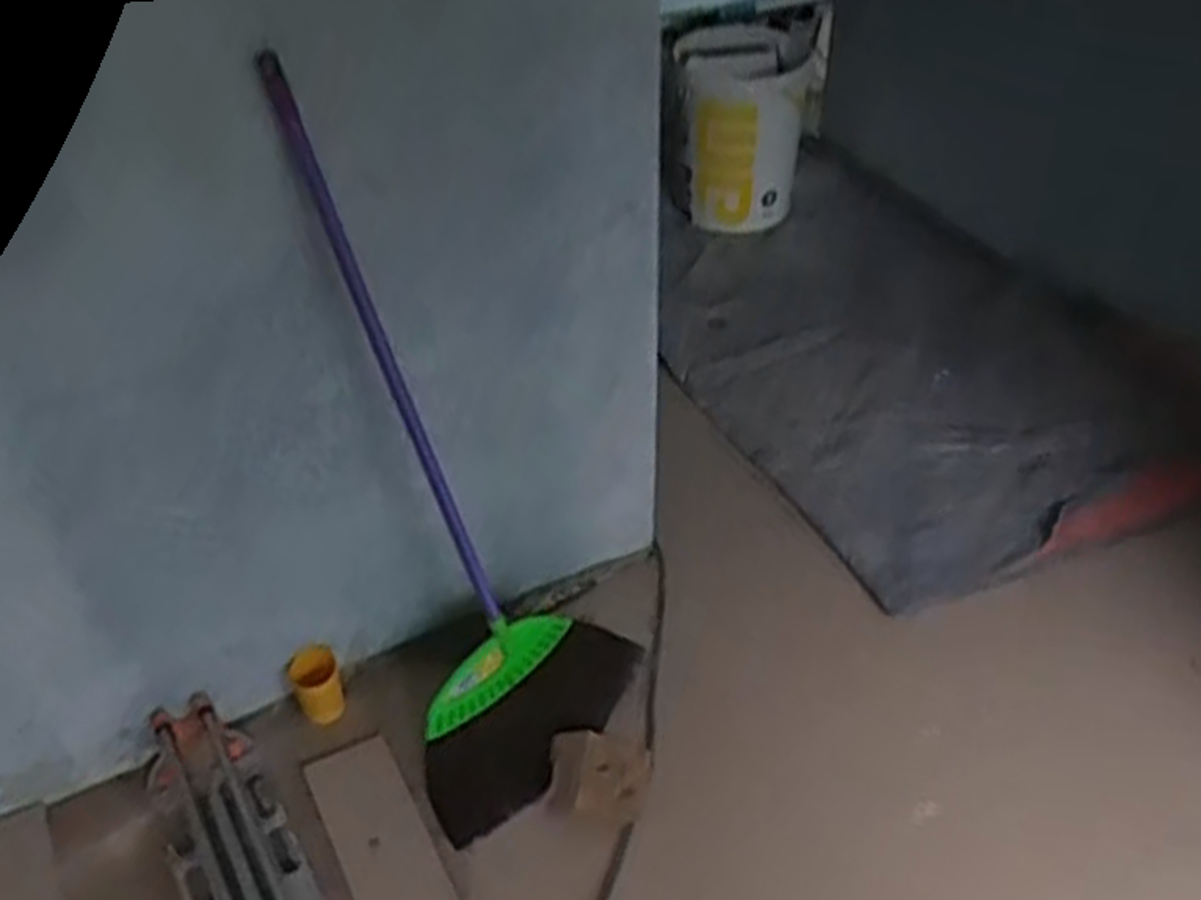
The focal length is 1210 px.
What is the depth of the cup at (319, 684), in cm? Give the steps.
Edges: (303, 647), (332, 722)
True size ≈ 10.9 cm
Size in pixels = sqrt((332 - 303)^2 + (722 - 647)^2) = 80 px
Distance = focal length * true size / size in pixels = 1210 * 10.9 / 80 = 164.9 cm
